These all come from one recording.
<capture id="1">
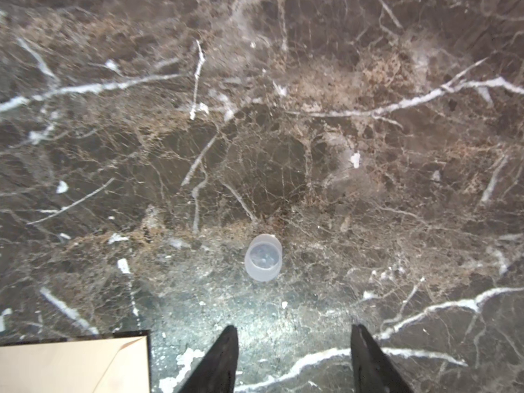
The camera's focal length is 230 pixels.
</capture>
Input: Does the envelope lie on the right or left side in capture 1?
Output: left
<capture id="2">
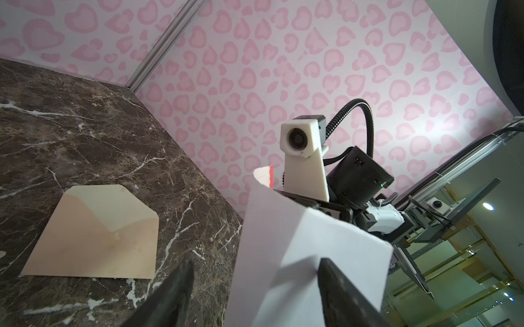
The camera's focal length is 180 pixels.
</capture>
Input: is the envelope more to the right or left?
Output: left
